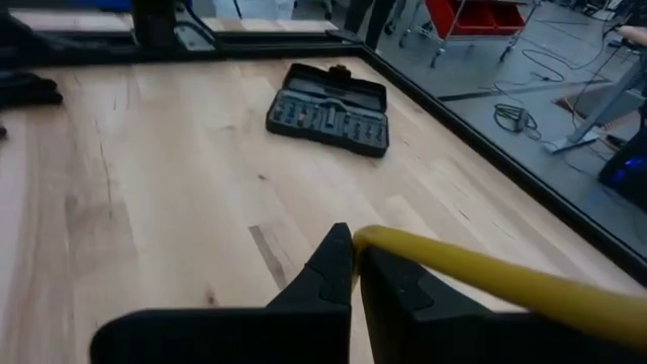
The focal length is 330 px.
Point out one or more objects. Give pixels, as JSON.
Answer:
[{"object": "cord", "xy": [475, 275]}]

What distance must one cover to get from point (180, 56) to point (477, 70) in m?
3.13

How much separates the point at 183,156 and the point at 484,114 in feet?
8.07

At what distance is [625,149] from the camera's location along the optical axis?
1940 mm

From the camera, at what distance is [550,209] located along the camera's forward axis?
1.355 ft

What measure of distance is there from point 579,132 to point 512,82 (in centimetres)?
91.9

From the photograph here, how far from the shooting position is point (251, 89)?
1.558 ft

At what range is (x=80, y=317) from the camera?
8.56 inches

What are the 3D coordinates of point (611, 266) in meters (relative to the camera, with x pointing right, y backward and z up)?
(0.320, -0.365, -0.093)

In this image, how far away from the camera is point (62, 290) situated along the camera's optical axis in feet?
0.75

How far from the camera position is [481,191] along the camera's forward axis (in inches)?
16.34

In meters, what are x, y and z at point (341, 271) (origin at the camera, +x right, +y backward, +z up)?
(0.003, -0.073, -0.019)

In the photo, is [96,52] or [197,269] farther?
[96,52]

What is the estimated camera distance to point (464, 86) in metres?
2.67

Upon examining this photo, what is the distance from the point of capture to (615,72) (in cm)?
339.4

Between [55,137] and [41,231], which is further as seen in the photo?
[55,137]

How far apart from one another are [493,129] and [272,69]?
6.920 feet
